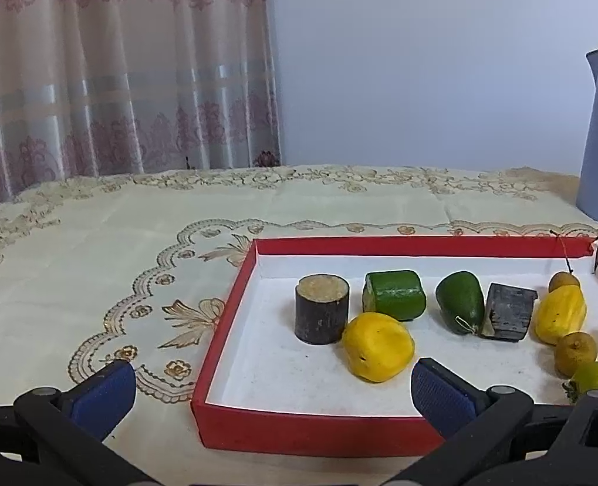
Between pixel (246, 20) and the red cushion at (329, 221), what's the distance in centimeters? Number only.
no red cushion visible
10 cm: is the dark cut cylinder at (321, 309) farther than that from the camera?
yes
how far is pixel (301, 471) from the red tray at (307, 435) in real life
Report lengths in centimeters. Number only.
2.1
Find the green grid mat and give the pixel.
green grid mat not found
